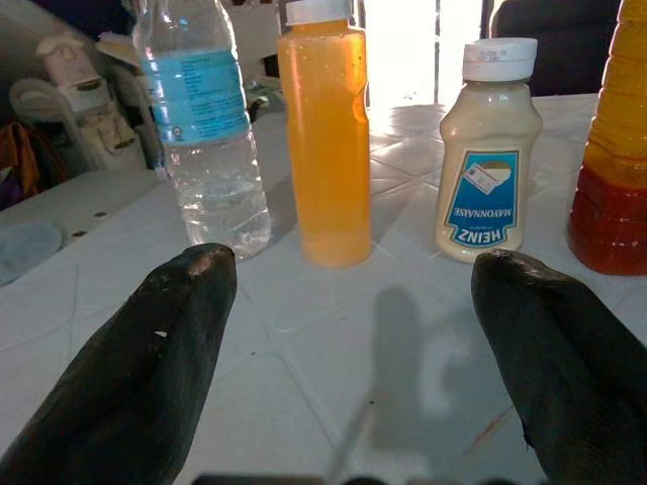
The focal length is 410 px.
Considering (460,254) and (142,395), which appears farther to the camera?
(460,254)

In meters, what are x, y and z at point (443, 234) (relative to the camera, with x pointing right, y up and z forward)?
(0.079, 0.005, 0.273)

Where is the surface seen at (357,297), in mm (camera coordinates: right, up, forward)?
(20, -34, 251)

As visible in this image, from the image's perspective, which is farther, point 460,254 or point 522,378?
point 460,254

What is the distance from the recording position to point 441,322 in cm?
22.3

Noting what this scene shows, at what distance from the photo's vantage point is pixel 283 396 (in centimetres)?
19.0

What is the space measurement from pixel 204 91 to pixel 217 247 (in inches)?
7.13

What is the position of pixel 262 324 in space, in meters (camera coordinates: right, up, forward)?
(-0.036, -0.047, 0.237)

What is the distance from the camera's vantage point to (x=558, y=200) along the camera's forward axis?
33.6 centimetres

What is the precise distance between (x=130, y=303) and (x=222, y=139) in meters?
0.21

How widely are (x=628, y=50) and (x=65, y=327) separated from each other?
35.5 cm

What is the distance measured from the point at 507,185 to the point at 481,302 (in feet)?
0.56

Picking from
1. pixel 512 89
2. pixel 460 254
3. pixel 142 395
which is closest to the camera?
pixel 142 395

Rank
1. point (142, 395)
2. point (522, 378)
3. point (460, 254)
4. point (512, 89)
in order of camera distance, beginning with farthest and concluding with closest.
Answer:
1. point (460, 254)
2. point (512, 89)
3. point (522, 378)
4. point (142, 395)

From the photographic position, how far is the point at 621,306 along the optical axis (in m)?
0.22

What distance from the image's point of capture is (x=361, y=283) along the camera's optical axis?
264mm

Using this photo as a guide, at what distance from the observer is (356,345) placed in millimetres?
215

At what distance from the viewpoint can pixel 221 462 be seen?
164 mm

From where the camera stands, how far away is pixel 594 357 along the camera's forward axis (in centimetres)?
6.0

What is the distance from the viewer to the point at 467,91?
0.752 feet

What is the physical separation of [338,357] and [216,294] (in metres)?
0.13

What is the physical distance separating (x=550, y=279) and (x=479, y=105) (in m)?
0.18

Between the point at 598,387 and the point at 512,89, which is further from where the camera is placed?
the point at 512,89
